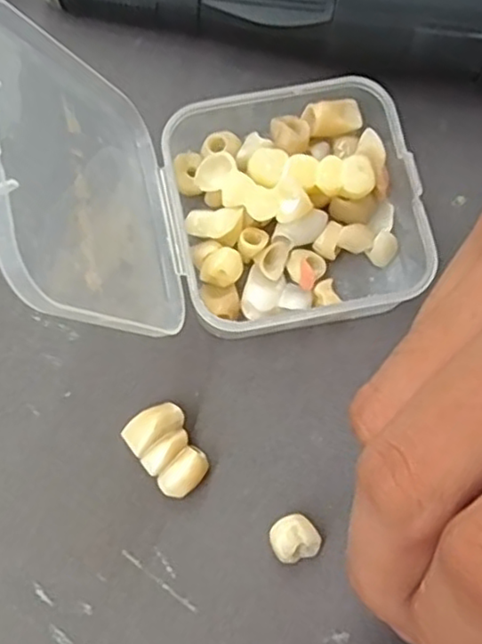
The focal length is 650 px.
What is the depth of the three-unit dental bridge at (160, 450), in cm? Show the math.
Edges: (140, 411), (196, 489)
Real size ≈ 2.2 cm
Size in pixels = √((196 - 140)² + (489 - 411)²) = 96 px
Depth = focal length · real size / size in pixels = 650 · 2.2 / 96 = 14.9 cm
